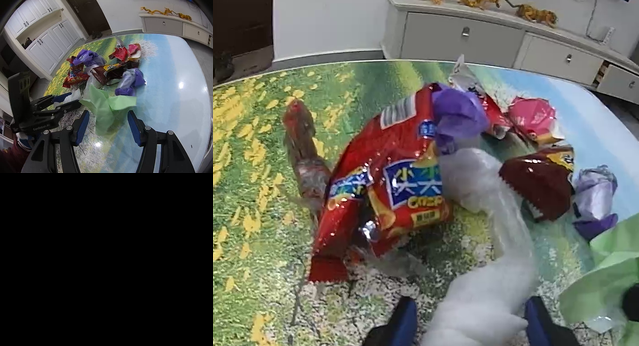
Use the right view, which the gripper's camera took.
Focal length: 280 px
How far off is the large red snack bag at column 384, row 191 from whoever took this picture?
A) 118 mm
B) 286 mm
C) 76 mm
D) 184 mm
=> A) 118 mm
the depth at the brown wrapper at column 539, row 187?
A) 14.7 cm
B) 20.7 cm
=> A) 14.7 cm
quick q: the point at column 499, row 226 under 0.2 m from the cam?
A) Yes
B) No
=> A) Yes
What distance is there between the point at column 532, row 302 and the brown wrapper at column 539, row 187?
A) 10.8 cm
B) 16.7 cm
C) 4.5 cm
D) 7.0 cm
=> D) 7.0 cm
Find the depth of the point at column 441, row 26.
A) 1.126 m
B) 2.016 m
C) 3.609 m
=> A) 1.126 m
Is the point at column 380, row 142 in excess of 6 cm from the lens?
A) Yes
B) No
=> A) Yes
